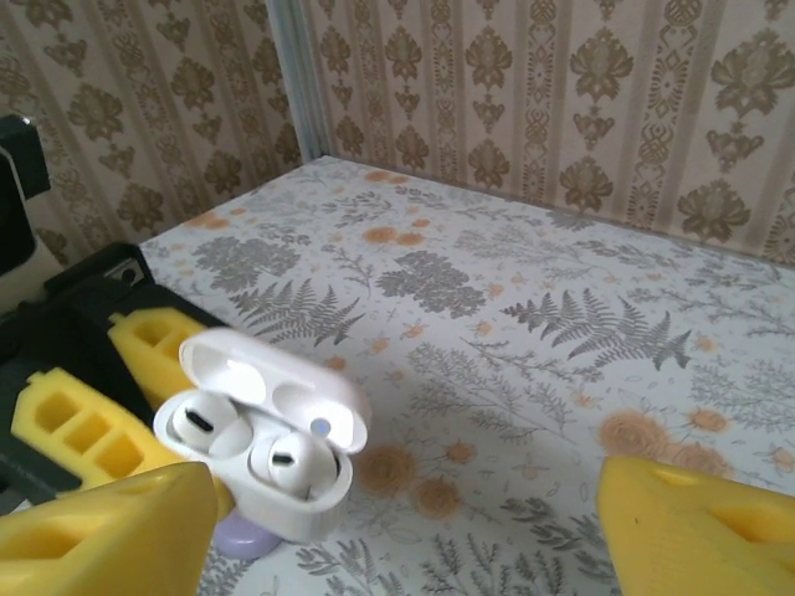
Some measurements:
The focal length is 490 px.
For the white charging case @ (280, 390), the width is six centimetres.
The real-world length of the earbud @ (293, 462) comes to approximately two centimetres.
